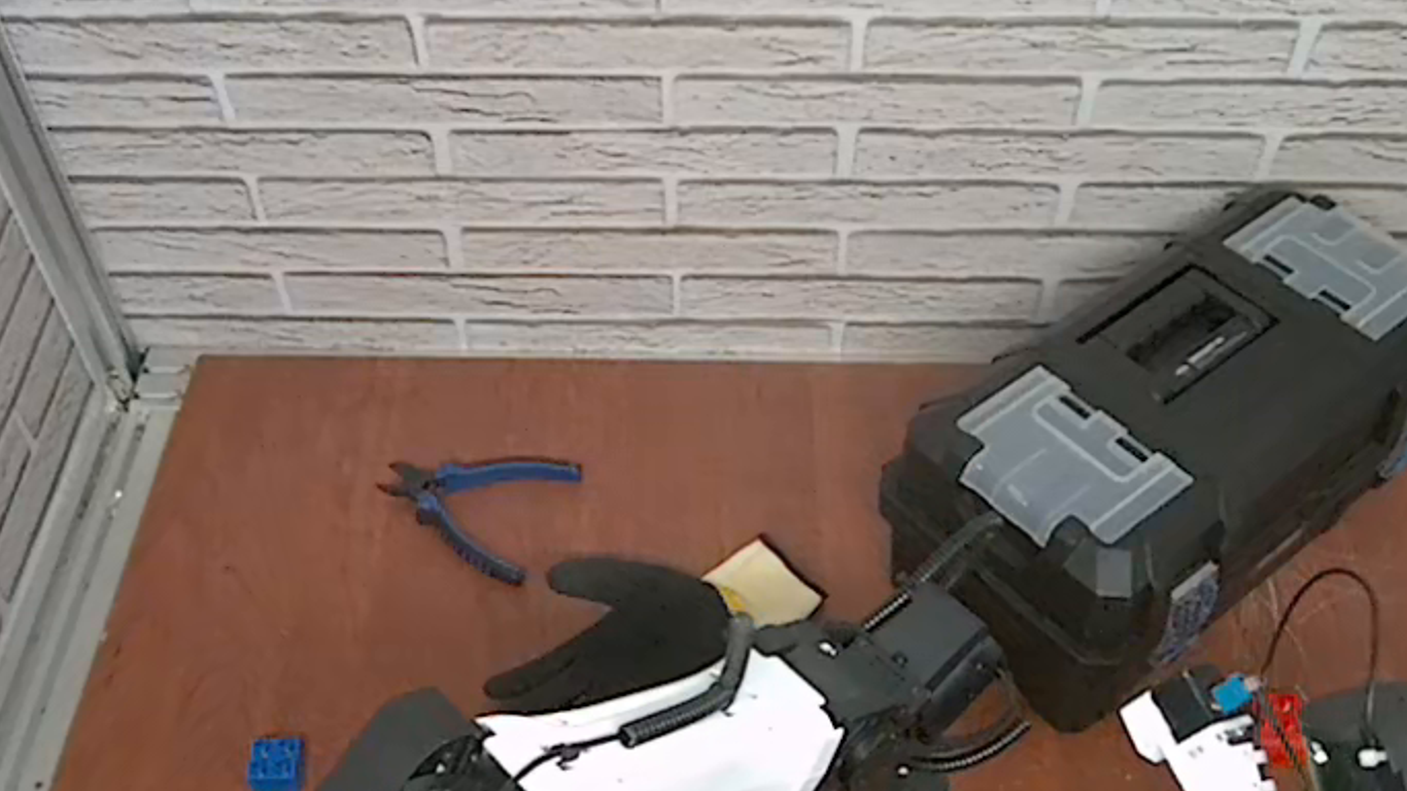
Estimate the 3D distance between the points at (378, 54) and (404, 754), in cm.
67.6
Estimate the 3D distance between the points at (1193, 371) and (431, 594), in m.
0.558
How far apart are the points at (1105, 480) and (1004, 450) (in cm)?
6.5
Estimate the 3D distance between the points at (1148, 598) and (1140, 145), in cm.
40.0
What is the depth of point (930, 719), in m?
0.767
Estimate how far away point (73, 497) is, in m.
1.195
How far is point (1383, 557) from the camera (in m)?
1.114
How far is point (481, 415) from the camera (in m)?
1.205
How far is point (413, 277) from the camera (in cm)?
120.7
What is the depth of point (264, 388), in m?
1.219
